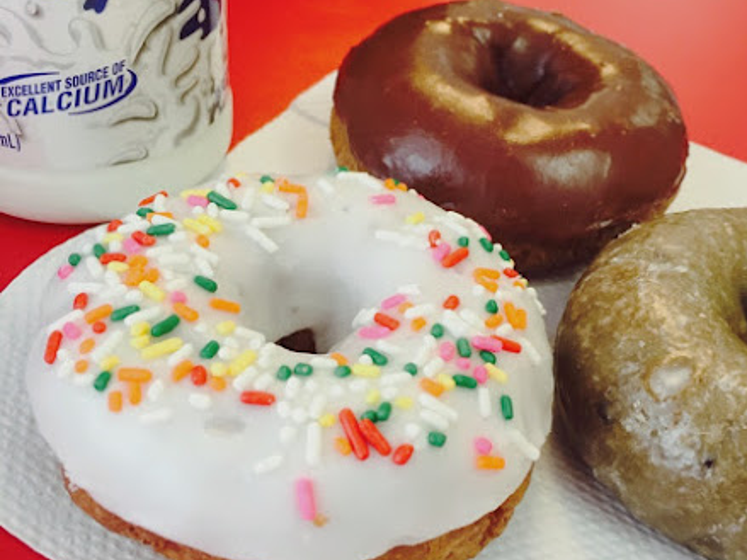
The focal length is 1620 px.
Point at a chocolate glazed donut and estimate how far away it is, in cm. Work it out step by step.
Position in the image: (513, 125)
Endpoints: (342, 70), (679, 179)
Size in pixels = √((679 - 342)² + (179 - 70)²) = 354 px
Actual size ≈ 7.8 cm
Distance from the camera = focal length × actual size / size in pixels = 1620 × 7.8 / 354 = 35.7 cm
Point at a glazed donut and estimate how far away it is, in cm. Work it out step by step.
Position in the image: (278, 412)
Endpoints: (33, 351), (548, 412)
Size in pixels = √((548 - 33)² + (412 - 351)²) = 519 px
Actual size ≈ 9.3 cm
Distance from the camera = focal length × actual size / size in pixels = 1620 × 9.3 / 519 = 29.0 cm
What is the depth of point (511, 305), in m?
0.311
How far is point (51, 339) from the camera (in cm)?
29.4
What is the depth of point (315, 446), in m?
0.280
